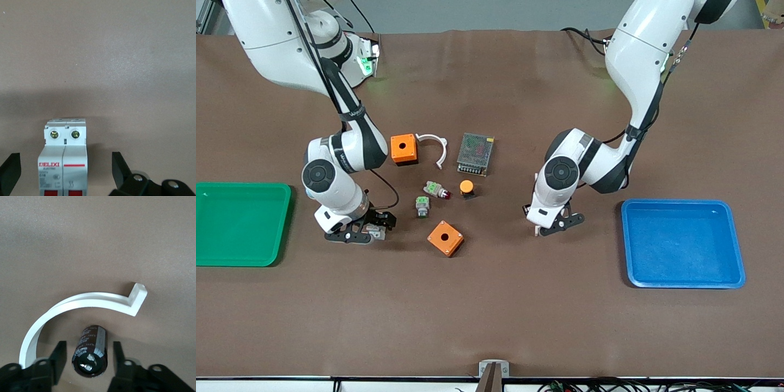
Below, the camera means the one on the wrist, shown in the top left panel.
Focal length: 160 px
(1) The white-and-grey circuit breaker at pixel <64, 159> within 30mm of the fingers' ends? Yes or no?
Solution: no
